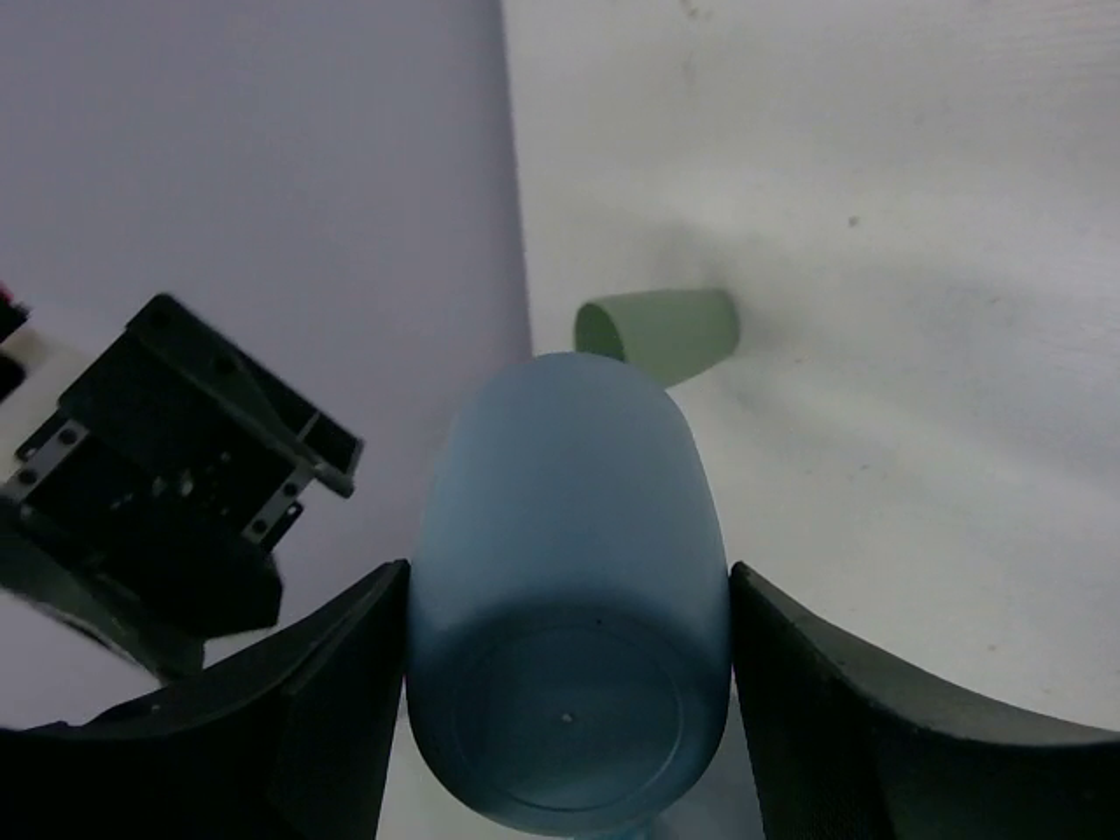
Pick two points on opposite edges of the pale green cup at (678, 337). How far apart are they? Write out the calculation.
True size: about 12.1 cm
Edge pixels: (574, 341), (737, 336)
Apparent size = sqrt((737 - 574)^2 + (341 - 336)^2) = 163 px
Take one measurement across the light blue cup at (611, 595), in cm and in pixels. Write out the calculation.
True size: about 5.5 cm
Edge pixels: (410, 595), (727, 595)
Apparent size = 727 - 410 = 317 px
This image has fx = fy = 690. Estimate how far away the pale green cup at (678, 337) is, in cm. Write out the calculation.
Distance = focal length * true size / apparent size = 690 * 12.1 / 163 = 51.2 cm
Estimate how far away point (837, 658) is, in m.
0.08
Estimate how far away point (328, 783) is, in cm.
9.2
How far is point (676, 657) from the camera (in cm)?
10.8
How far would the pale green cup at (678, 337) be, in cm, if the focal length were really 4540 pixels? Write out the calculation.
Distance = focal length * true size / apparent size = 4540 * 12.1 / 163 = 337.0 cm
